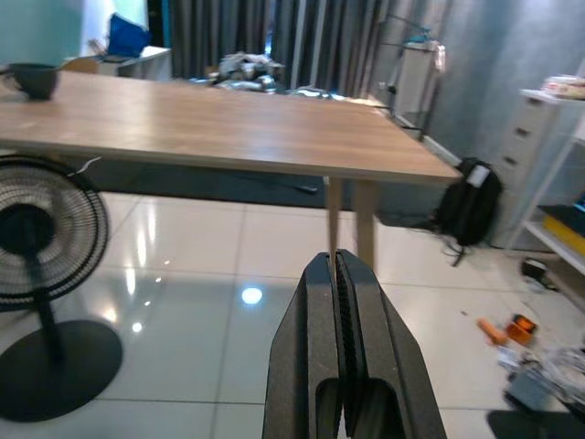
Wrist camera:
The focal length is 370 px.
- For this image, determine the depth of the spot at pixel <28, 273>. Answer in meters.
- Approximately 0.818 meters.
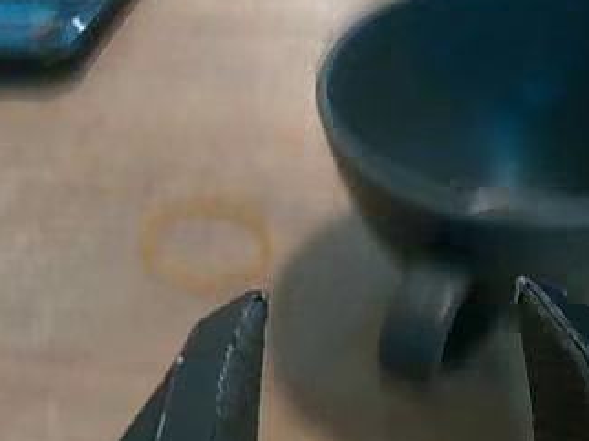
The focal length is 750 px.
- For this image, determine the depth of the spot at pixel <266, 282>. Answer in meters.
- Approximately 0.218 meters.
